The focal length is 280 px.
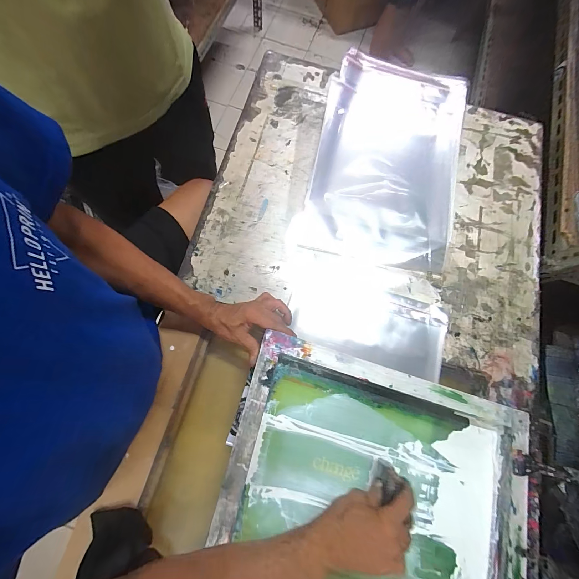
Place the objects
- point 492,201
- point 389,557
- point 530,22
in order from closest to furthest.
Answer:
point 389,557, point 492,201, point 530,22

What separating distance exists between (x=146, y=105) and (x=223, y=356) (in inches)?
20.50

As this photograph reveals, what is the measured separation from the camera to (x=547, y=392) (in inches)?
26.69

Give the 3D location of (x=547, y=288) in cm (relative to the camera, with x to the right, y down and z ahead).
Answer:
(71.2, -0.1, 76.6)

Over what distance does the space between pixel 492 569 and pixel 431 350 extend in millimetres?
326

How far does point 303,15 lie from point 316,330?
2.195 meters

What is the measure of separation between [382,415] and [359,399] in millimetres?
47

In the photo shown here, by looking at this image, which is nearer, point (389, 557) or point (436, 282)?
point (389, 557)

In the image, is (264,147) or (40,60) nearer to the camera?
(40,60)

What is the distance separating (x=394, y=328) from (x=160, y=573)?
0.472 metres

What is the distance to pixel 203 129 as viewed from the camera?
800 mm

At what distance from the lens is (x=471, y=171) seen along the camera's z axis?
0.635 metres

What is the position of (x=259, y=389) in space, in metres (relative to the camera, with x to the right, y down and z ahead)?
(-0.046, 0.153, 0.426)

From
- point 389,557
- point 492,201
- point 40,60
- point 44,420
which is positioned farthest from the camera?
point 492,201

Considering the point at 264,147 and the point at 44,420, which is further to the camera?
the point at 264,147

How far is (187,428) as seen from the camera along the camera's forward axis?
49.8cm

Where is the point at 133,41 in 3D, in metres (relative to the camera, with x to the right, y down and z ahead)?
(-0.257, -0.408, 0.457)

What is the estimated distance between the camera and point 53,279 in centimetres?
20.7

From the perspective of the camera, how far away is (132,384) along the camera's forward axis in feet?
1.038

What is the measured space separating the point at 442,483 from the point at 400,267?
382 millimetres

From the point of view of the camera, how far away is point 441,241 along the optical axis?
0.572 metres

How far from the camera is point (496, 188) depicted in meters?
0.629

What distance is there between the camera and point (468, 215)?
1.996 ft
